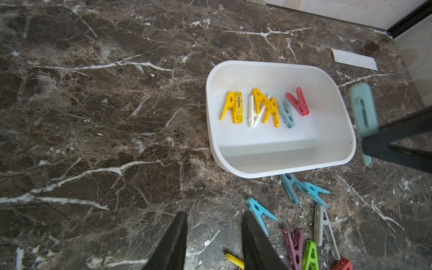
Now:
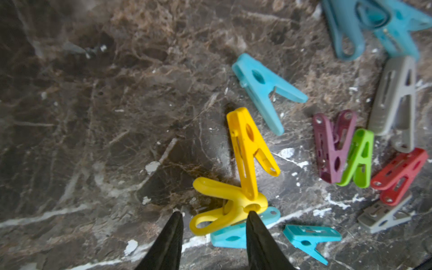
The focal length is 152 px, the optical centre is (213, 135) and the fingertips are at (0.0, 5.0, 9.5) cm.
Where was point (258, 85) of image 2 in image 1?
[256, 211]
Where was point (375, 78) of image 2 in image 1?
[311, 213]
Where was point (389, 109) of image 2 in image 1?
[319, 231]
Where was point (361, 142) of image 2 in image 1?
[310, 248]
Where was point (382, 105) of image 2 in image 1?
[316, 229]
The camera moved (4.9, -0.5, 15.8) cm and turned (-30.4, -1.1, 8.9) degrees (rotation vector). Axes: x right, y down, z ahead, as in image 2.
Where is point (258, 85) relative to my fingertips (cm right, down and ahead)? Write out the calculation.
Match in image 1: (256, 211)
Lens distortion: small, but non-square pixels can throw off triangulation
Depth by eye ≈ 9.3 cm
Right of the camera ≈ 2.7 cm
Down from the camera ≈ -2.8 cm
Offset = (right, down, depth) − fingertips = (2.7, -2.8, 9.3) − (0.0, 5.0, 9.5) = (2.7, -7.8, -0.2) cm
Between the fingers? no
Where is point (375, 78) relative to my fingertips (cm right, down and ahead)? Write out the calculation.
Match in image 1: (311, 213)
Lens distortion: small
Corrected for the turn = (311, 213) rotated by (30.4, 1.1, -8.9) degrees = (310, 112)
Disparity in x = 310 − 375 = -65 px
Pixels from centre = 310 − 213 = 97 px
Depth = (focal length × move right − pixels from centre × move ahead) / disparity = (152 × 4.9 − 97 × 15.8) / (-65) = (744.8 − 1532.6) / (-65) = -787.8 / (-65) = 12.1 cm
Right of the camera ≈ 13.0 cm
Down from the camera ≈ -4.2 cm
Offset = (right, down, depth) − fingertips = (13.0, -4.2, 12.1) − (0.0, 5.0, 9.5) = (13.0, -9.2, 2.6) cm
Between the fingers? no
